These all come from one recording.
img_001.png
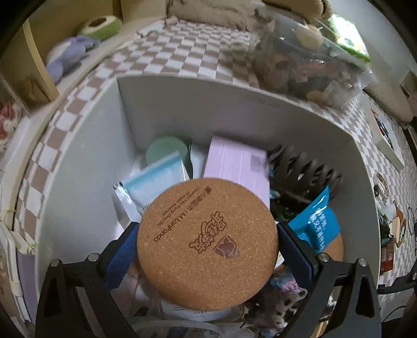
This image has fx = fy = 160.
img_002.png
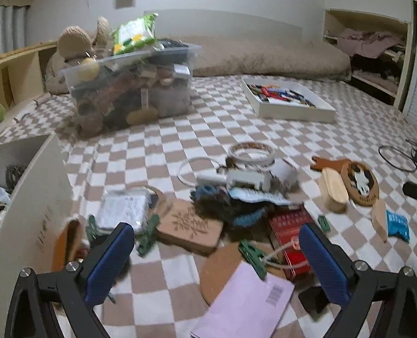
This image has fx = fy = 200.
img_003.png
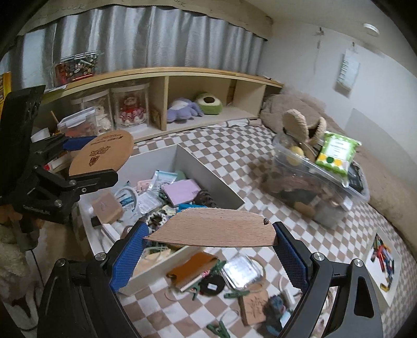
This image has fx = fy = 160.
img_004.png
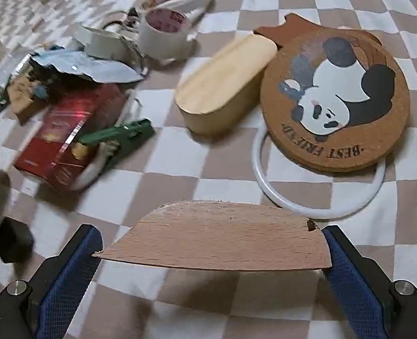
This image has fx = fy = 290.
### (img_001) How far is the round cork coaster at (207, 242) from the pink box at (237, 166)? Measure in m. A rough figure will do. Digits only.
0.08

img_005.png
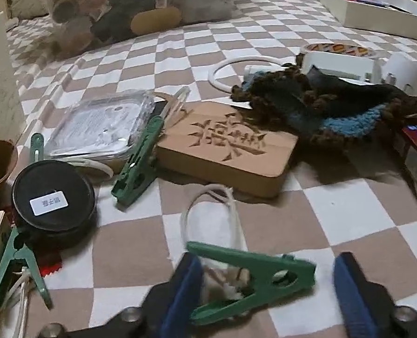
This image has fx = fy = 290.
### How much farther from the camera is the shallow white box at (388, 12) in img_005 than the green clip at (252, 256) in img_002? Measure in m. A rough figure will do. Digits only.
0.18

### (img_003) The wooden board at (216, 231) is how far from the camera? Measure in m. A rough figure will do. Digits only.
0.10

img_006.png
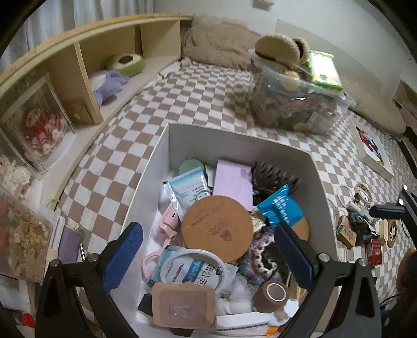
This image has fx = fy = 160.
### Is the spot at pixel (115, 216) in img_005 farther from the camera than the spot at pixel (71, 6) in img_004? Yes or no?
No

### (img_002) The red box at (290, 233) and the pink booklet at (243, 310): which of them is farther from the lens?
red box

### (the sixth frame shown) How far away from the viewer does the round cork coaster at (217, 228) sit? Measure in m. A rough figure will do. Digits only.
0.20

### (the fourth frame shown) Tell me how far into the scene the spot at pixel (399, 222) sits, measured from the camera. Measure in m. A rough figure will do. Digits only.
0.13

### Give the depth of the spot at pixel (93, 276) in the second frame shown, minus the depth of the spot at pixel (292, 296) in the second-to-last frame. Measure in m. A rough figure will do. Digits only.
-0.04

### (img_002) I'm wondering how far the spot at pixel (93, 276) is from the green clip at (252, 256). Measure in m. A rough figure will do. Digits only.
0.16

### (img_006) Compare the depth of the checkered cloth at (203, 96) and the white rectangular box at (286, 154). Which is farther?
checkered cloth

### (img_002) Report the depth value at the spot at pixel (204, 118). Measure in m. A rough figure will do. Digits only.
0.52

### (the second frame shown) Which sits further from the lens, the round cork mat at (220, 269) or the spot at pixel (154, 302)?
round cork mat at (220, 269)

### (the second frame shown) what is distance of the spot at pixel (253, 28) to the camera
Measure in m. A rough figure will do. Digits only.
1.08

